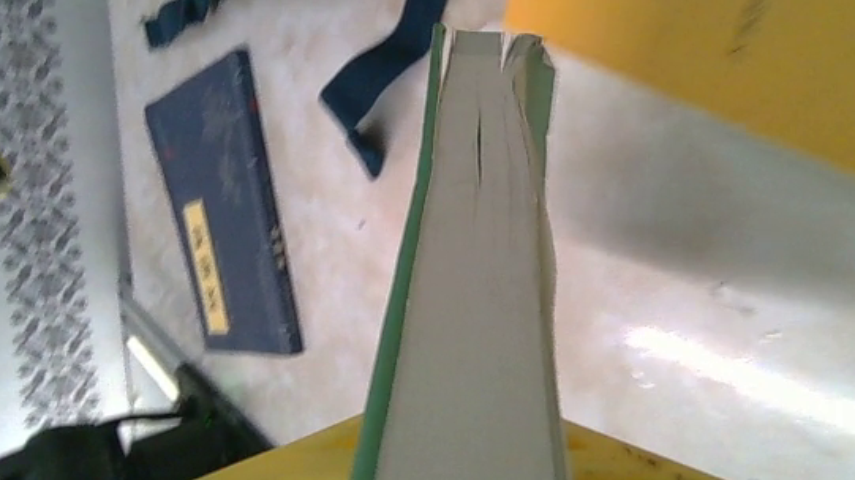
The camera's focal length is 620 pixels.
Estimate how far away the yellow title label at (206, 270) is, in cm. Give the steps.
Physical size ≈ 9.5 cm
Edges: (192, 202), (220, 335)
Size in the image = √((220 - 192)² + (335 - 202)²) = 136 px
Distance = focal length × physical size / size in the image = 620 × 9.5 / 136 = 43.3 cm
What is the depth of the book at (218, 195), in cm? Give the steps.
Physical size ≈ 18.2 cm
Edges: (194, 74), (249, 351)
Size in the image = √((249 - 194)² + (351 - 74)²) = 282 px
Distance = focal length × physical size / size in the image = 620 × 18.2 / 282 = 40.0 cm
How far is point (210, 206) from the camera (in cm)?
41.1
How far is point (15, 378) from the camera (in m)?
0.650
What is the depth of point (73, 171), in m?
0.650
